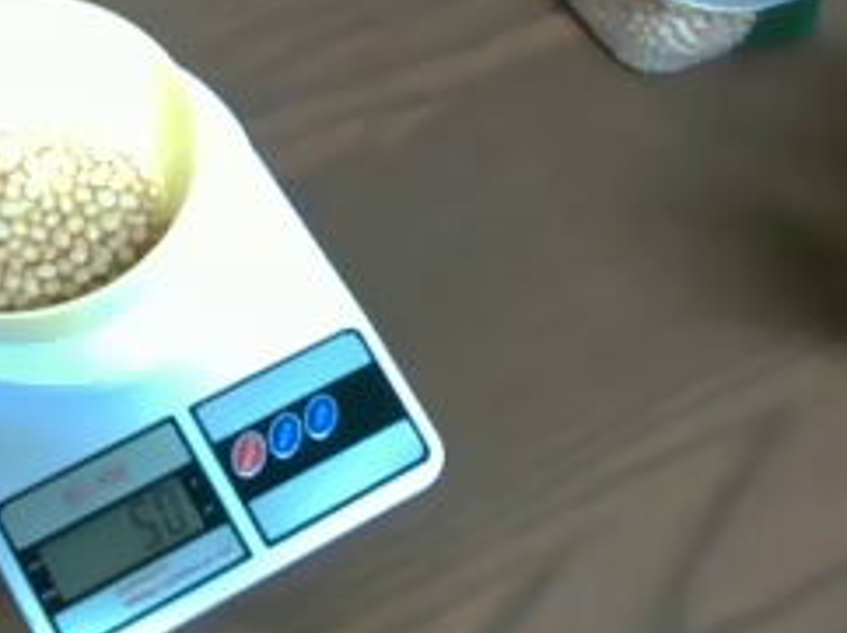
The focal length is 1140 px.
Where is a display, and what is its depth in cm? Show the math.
Pixel: (148, 522)
Endpoints: (49, 575), (191, 500)
Size in pixels = sqrt((191 - 49)**2 + (575 - 500)**2) = 161 px
Physical size ~ 5.2 cm
Depth = focal length * physical size / size in pixels = 1140 * 5.2 / 161 = 36.8 cm
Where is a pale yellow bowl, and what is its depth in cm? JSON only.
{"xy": [8, 57], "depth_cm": 37.8}
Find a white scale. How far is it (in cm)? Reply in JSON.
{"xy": [173, 445], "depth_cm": 38.1}
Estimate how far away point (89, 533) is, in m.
0.37
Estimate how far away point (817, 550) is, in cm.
41.2
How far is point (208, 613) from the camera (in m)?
0.38
